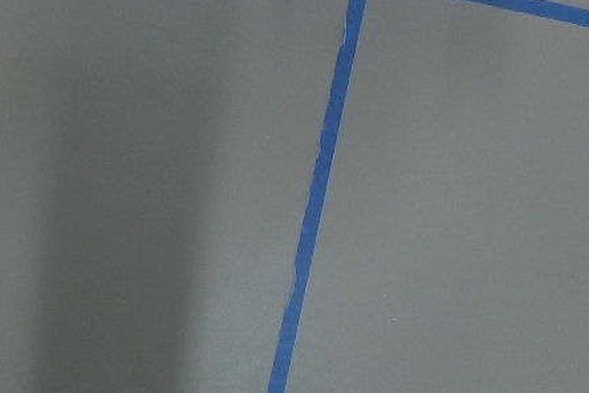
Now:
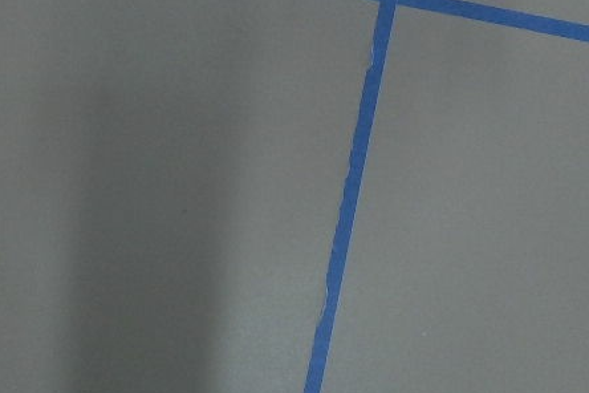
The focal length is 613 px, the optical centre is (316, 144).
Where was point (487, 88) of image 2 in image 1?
[463, 68]
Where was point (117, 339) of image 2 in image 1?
[78, 322]
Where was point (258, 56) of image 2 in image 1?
[226, 31]
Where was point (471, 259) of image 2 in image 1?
[443, 243]
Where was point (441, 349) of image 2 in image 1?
[411, 334]
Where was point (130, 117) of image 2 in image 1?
[93, 93]
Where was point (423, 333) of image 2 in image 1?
[394, 318]
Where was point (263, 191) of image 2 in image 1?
[231, 172]
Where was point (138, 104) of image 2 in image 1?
[101, 79]
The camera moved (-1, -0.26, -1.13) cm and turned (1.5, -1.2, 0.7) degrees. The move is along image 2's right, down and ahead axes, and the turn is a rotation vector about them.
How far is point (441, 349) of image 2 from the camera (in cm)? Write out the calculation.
In image 1: (411, 334)
Lens distortion: small
Without the rotation = (411, 334) rotated by (-1.5, 1.2, -0.7) degrees = (428, 351)
Disparity in x = 428 - 441 = -13 px
Pixels from centre = 428 - 316 = 112 px
Depth = (focal length · move right - pixels from centre · move ahead) / disparity = (613 · (-1) - 112 · (-1.13)) / (-13) = (-613 - (-126.56)) / (-13) = -486.44 / (-13) = 37.4 cm
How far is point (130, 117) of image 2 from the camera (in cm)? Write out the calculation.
In image 1: (93, 93)
Lens distortion: small
Without the rotation = (93, 93) rotated by (-1.5, 1.2, -0.7) degrees = (107, 112)
Disparity in x = 107 - 130 = -23 px
Pixels from centre = 107 - 316 = -209 px
Depth = (focal length · move right - pixels from centre · move ahead) / disparity = (613 · (-1) - (-209) · (-1.13)) / (-23) = (-613 - 236.17) / (-23) = -849.17 / (-23) = 36.9 cm
